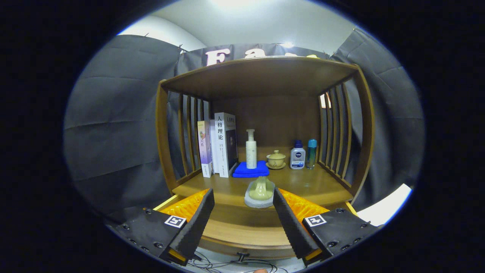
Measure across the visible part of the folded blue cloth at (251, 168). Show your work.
True span ≈ 12.7 cm
Opposite edges: (234, 170), (267, 168)
Span in pixels = √((267 - 234)² + (170 - 168)²) = 33 px
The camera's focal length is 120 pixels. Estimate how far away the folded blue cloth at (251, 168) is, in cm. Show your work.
Depth = focal length · true span / span in pixels = 120 · 12.7 / 33 = 46.2 cm
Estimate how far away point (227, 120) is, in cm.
46.4
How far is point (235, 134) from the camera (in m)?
0.59
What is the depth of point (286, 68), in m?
0.26
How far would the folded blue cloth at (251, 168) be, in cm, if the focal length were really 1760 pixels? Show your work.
Depth = focal length · true span / span in pixels = 1760 · 12.7 / 33 = 677.3 cm
